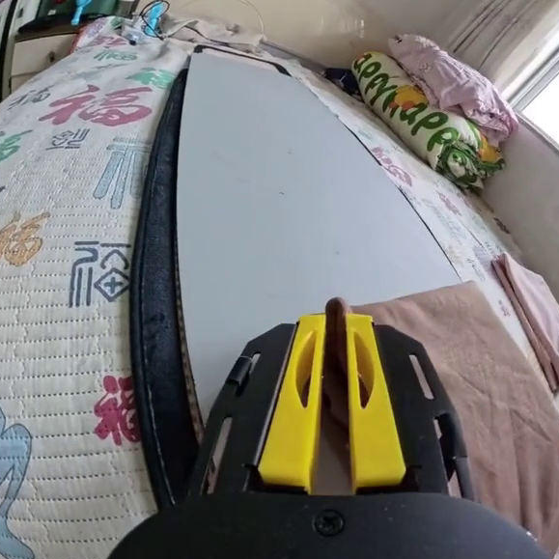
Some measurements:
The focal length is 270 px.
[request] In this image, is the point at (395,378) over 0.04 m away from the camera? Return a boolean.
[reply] True
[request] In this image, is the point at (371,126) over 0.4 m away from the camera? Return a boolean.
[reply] True
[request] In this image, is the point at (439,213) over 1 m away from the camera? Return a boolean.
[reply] False
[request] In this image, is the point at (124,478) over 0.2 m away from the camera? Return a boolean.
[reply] False
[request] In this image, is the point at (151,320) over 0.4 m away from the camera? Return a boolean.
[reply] False
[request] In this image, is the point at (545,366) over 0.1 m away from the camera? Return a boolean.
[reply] True
